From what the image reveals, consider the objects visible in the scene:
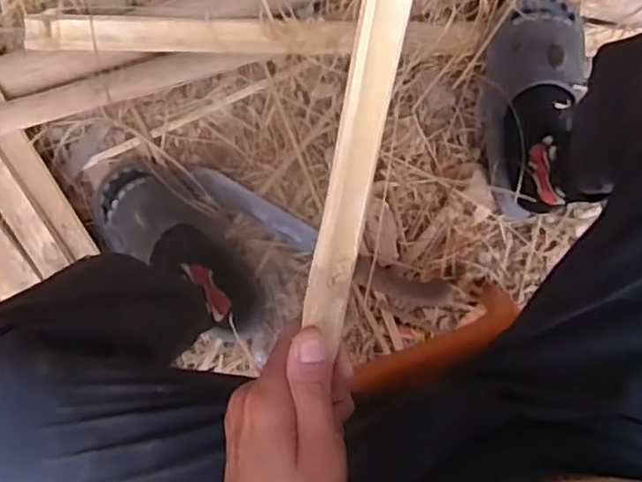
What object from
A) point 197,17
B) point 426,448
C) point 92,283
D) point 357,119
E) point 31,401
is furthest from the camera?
point 197,17

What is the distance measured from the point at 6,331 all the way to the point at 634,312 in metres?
0.448

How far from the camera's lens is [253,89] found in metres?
0.928

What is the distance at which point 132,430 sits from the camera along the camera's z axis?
0.464 metres

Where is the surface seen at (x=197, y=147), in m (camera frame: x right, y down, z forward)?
(-0.178, -0.135, 0.960)

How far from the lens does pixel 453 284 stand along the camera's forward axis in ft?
3.032

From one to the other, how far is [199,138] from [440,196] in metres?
0.353

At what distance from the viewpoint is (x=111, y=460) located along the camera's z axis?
45.4 centimetres

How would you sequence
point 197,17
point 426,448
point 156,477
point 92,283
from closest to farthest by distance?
1. point 156,477
2. point 426,448
3. point 92,283
4. point 197,17

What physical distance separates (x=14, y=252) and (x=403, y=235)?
1.741 ft

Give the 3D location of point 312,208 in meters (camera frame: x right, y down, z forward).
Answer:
(-0.012, -0.045, 0.931)

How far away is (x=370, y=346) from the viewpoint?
94.2cm

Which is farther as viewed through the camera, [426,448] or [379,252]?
[379,252]

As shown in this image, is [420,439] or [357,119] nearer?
[357,119]

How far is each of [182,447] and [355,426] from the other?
0.161 m

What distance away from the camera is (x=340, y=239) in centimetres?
34.7

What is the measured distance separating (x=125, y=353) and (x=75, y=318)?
0.048 m

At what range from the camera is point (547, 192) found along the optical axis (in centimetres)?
78.5

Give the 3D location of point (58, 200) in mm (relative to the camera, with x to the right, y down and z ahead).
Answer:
(-351, -54, 883)

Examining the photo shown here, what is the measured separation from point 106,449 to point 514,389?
324 mm

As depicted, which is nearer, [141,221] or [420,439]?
[420,439]

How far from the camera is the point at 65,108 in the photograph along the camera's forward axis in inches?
33.57

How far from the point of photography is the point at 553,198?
30.90 inches
